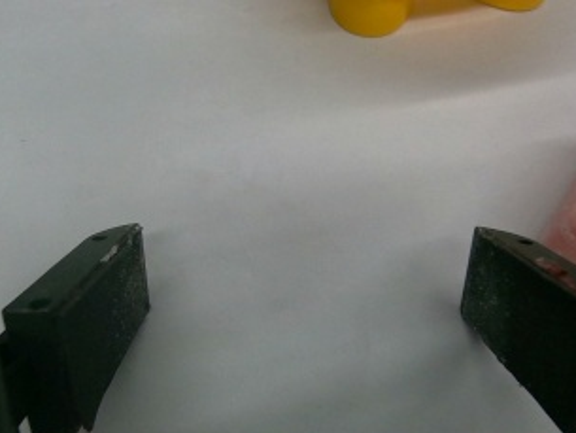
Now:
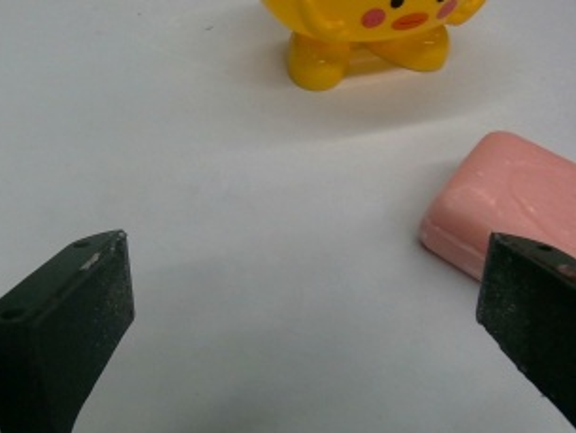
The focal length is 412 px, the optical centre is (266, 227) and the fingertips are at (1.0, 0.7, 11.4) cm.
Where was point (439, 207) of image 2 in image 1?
out of view
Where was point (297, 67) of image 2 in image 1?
[343, 4]
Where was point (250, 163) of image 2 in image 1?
[283, 139]
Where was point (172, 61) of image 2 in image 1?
out of view
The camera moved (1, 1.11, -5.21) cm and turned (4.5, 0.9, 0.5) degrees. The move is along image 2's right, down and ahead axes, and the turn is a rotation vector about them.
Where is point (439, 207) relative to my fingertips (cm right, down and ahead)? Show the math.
Match in image 1: out of view, so can't triangulate
Depth: about 14.0 cm
Right of the camera = (x - centre x) * depth / focal length = (439 - 266) * 14.0 / 412 = 5.9 cm
Down from the camera = (y - centre y) * depth / focal length = (207 - 227) * 14.0 / 412 = -0.7 cm
Offset = (right, down, depth) - fingertips = (5.9, -0.7, 14.0) - (1.0, 0.7, 11.4) = (4.9, -1.4, 2.6) cm
Between the fingers? no
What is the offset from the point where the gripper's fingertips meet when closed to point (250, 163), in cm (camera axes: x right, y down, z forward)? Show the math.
Match in image 1: (283, 139)
Lens distortion: small
Corrected for the turn = (283, 139) rotated by (-4.5, -0.9, -0.5) degrees = (276, 172)
Shift in x = 276 - 250 = 26 px
Pixels from centre = 276 - 266 = 10 px
Depth = (focal length * move right - pixels from centre * move ahead) / shift = (412 * 1 - 10 * (-5.21)) / 26 = (412 - (-52.1)) / 26 = 464.1 / 26 = 17.9 cm
Right of the camera = (x - centre x) * depth / focal length = (250 - 266) * 17.9 / 412 = -0.7 cm
Down from the camera = (y - centre y) * depth / focal length = (163 - 227) * 17.9 / 412 = -2.8 cm
Offset = (right, down, depth) - fingertips = (-0.7, -2.8, 17.9) - (1.0, 0.7, 11.4) = (-1.7, -3.5, 6.5) cm
Between the fingers? no
